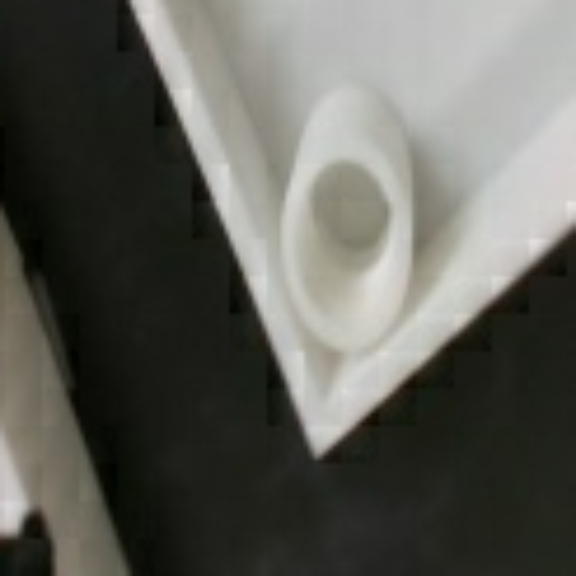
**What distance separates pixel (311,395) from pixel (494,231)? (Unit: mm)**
about 53 millimeters

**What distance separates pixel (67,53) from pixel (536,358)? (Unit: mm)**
about 145 millimeters

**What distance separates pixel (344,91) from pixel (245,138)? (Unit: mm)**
about 28 millimeters

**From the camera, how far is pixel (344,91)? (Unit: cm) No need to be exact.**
about 20 centimeters

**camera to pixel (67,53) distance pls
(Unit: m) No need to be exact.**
about 0.22 meters

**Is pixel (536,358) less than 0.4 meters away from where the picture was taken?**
yes

